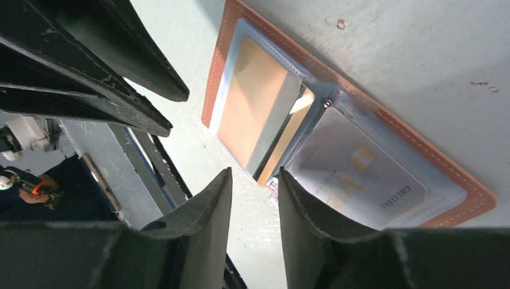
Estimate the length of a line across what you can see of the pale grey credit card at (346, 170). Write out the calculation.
Real span ≈ 5.5 cm
Edge pixels: (308, 137), (397, 216)
Span in the image = √((397 - 308)² + (216 - 137)²) = 119 px
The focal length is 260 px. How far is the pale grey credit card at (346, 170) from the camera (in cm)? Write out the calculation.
Distance from the camera = focal length × real span / span in the image = 260 × 5.5 / 119 = 12.0 cm
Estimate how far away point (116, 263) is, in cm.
3.0
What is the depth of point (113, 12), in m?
0.112
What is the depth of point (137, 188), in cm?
44.6
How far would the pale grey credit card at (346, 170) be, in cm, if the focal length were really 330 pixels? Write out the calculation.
Distance from the camera = focal length × real span / span in the image = 330 × 5.5 / 119 = 15.3 cm
